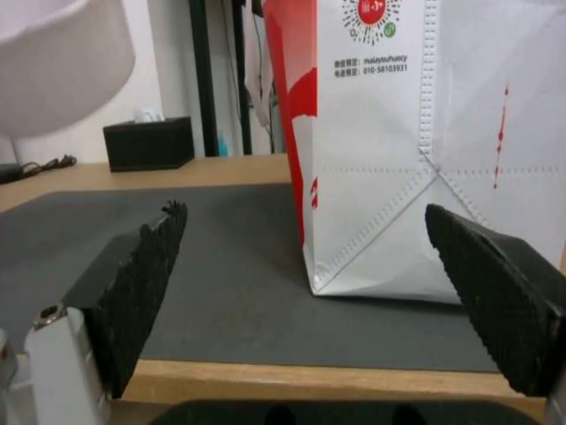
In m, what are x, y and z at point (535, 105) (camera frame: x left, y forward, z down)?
(-0.200, 0.227, -0.063)

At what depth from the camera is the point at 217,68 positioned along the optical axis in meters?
1.247

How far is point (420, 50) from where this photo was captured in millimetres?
238

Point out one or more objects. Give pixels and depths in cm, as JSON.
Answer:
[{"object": "bag", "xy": [424, 147], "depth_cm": 25.3}]

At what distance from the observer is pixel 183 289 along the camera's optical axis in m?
0.337

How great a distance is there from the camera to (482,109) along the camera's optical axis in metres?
0.235

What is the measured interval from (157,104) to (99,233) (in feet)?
1.627

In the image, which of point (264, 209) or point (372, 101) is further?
point (264, 209)

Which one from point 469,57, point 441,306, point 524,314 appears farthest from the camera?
point 441,306

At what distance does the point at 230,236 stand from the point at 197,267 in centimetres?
7.4

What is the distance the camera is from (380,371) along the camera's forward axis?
0.794ft

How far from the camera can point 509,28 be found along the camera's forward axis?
8.57 inches

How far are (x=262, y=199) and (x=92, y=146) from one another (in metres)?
0.697

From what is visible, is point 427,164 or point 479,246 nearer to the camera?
point 479,246

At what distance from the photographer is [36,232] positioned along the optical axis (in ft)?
1.590

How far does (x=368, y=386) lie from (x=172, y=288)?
0.759 ft

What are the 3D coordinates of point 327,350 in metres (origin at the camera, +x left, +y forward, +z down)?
(-0.040, 0.261, 0.095)

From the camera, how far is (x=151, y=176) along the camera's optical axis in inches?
29.23
